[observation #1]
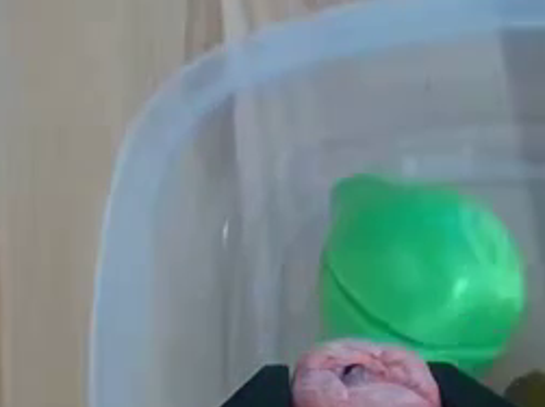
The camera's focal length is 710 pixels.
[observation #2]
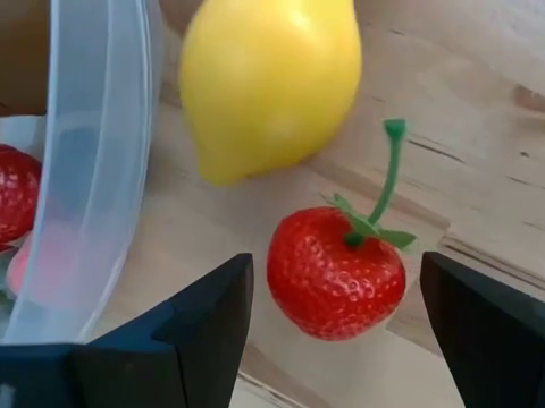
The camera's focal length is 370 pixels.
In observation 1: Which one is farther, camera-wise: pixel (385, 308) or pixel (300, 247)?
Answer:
Pixel (300, 247)
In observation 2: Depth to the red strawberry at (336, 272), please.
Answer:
8.9cm
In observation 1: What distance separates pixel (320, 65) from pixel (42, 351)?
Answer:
13.3cm
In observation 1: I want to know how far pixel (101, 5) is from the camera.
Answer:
26.5cm
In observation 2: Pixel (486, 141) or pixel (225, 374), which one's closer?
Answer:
Pixel (225, 374)
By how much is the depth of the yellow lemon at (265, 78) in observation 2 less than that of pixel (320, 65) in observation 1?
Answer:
15.0cm
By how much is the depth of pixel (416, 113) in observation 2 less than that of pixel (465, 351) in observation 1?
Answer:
5.2cm
